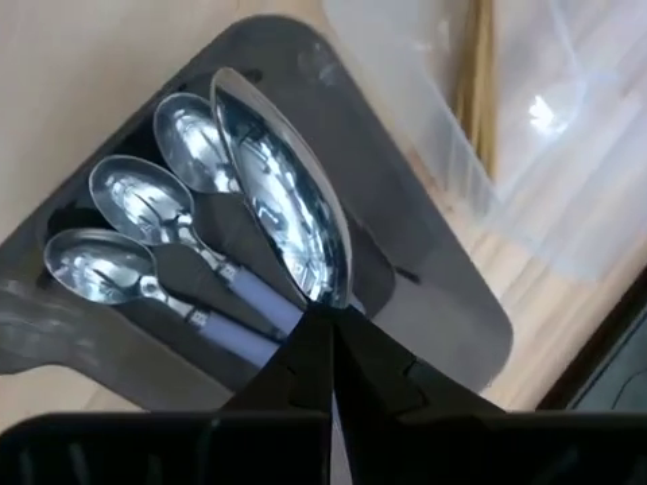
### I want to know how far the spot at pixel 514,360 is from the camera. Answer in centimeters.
about 37.5 cm

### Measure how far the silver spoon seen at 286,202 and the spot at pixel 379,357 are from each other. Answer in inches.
about 1.4 in

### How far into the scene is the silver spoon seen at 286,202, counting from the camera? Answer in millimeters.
about 88 mm

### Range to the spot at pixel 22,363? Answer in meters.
about 0.195 m

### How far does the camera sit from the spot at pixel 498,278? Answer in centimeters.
about 33.2 cm

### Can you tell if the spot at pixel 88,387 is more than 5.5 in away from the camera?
yes

